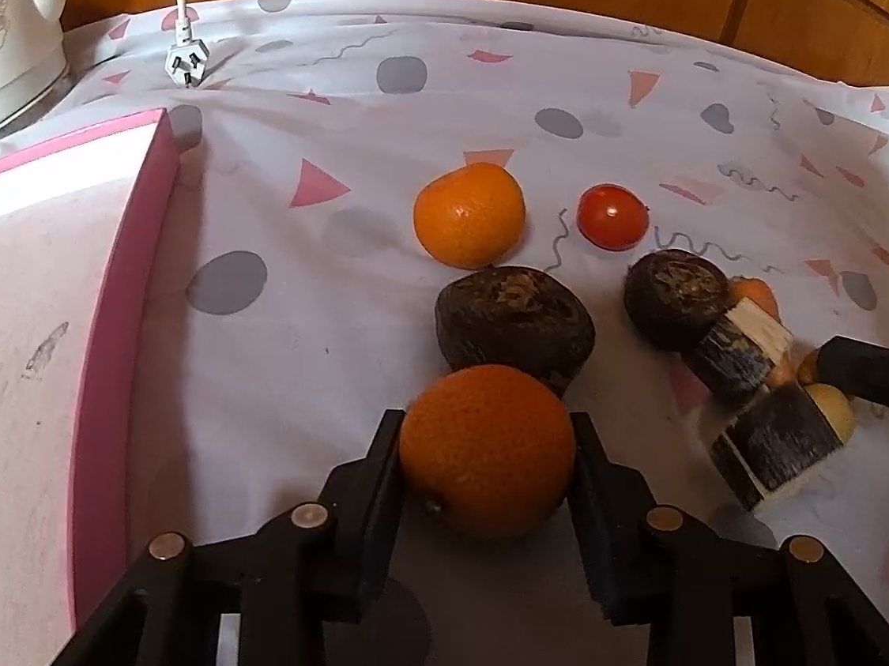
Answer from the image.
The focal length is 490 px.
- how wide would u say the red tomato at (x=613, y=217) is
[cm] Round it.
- I'd say 3cm.
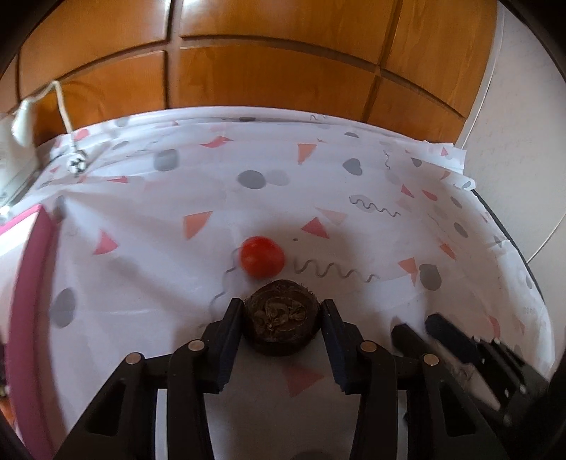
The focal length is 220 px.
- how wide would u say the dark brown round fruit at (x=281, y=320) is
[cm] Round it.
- I'd say 4cm.
